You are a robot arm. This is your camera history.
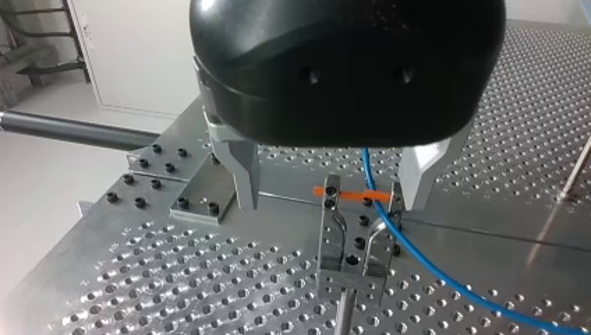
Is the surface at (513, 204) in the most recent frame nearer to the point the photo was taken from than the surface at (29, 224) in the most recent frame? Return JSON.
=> {"answer": true}
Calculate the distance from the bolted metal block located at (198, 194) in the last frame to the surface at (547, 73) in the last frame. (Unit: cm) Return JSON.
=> {"answer_cm": 60}
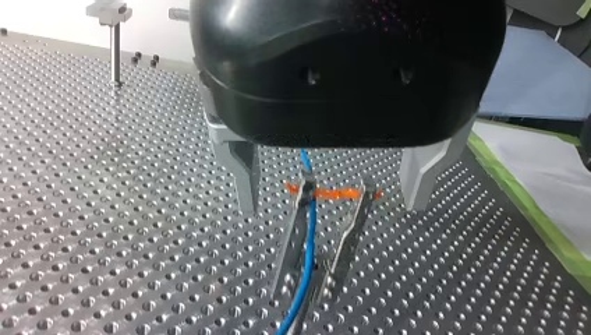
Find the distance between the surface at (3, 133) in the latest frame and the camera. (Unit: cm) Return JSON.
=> {"answer_cm": 44}
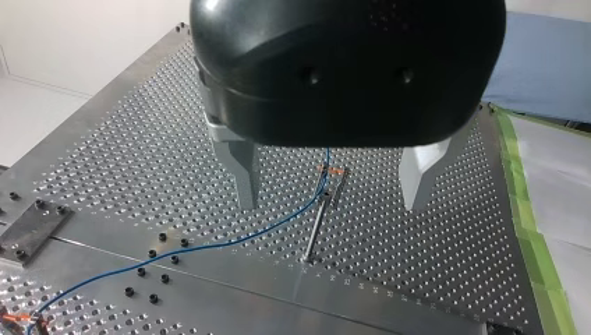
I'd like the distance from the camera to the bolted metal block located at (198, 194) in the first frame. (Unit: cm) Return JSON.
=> {"answer_cm": 41}
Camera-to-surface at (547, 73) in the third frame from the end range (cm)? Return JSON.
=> {"answer_cm": 69}
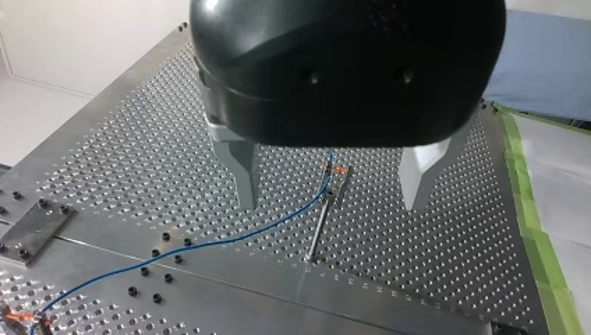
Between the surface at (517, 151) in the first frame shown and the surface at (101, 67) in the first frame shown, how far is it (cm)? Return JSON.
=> {"answer_cm": 176}
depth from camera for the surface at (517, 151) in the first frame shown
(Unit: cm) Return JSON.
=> {"answer_cm": 50}
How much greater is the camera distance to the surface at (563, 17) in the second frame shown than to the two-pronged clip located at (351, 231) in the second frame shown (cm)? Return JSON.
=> {"answer_cm": 99}
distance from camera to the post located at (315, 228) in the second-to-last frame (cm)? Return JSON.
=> {"answer_cm": 56}
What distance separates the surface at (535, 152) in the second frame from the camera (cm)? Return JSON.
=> {"answer_cm": 76}
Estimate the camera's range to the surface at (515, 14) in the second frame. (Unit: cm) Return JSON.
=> {"answer_cm": 127}
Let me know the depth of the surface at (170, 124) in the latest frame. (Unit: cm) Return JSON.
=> {"answer_cm": 76}
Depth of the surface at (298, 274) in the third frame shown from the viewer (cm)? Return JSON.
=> {"answer_cm": 57}
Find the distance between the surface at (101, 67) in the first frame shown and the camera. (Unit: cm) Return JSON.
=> {"answer_cm": 180}
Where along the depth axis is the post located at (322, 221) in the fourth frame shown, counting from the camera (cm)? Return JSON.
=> {"answer_cm": 54}
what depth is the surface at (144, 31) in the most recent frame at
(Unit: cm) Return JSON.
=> {"answer_cm": 164}
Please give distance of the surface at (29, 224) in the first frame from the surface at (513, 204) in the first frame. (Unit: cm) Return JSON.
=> {"answer_cm": 146}
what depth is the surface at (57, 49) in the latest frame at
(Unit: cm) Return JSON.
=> {"answer_cm": 176}
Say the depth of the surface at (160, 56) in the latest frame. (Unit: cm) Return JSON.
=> {"answer_cm": 94}
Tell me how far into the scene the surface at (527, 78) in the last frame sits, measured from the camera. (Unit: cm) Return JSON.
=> {"answer_cm": 114}
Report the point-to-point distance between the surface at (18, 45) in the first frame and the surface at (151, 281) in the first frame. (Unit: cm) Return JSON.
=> {"answer_cm": 217}
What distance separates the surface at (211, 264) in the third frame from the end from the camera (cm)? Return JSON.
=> {"answer_cm": 35}
